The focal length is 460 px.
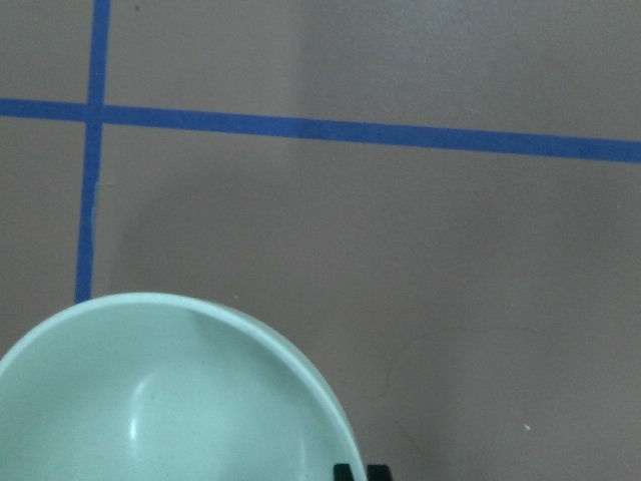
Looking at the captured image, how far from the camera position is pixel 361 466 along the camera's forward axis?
0.157 m

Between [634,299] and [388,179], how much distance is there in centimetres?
13.9

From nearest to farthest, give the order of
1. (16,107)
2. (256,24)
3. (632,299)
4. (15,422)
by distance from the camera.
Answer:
1. (15,422)
2. (632,299)
3. (256,24)
4. (16,107)

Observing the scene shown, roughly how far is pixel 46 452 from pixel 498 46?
11.02 inches

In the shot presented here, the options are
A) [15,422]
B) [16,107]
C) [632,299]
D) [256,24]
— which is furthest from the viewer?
[16,107]

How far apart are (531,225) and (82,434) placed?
231 mm

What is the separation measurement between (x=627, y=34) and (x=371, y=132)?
13.6 cm

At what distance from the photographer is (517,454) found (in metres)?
0.244

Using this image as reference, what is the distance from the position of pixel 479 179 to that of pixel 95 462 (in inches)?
8.75

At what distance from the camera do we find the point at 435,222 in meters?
0.246

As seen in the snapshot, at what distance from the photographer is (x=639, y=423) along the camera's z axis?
235 millimetres

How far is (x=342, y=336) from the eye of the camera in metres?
0.255

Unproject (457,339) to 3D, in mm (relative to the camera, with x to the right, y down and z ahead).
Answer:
(73, 53, 246)

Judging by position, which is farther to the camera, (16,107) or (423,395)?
(16,107)

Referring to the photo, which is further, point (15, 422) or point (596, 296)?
point (596, 296)

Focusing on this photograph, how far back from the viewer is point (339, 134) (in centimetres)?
25.1

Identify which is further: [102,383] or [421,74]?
[421,74]

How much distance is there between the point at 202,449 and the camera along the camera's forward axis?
19.7 cm

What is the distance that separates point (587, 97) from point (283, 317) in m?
0.196

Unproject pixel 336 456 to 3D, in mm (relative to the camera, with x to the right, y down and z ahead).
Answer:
(6, 86, 183)

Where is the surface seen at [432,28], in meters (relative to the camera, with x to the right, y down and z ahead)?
(0.059, -0.111, 0.243)

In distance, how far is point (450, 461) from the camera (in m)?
0.249

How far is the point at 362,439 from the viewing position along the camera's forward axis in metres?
0.255
